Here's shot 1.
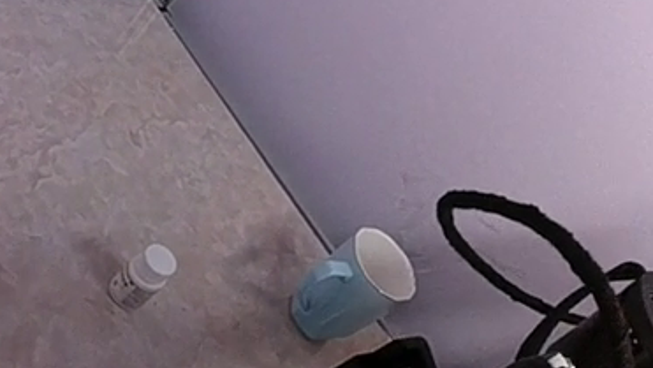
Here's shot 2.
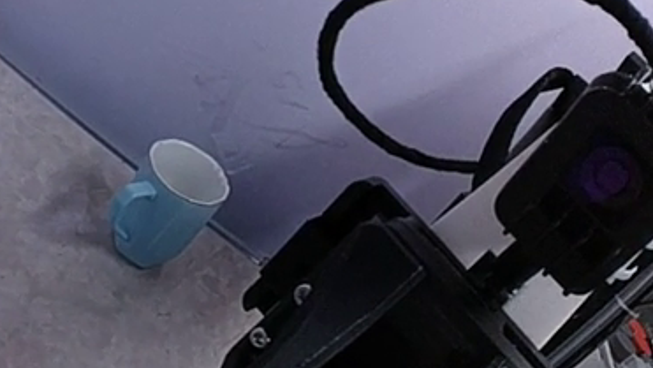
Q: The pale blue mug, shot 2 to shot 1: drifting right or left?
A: right
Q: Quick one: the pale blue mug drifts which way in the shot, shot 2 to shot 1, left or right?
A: right
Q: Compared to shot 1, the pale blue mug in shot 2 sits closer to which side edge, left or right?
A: left
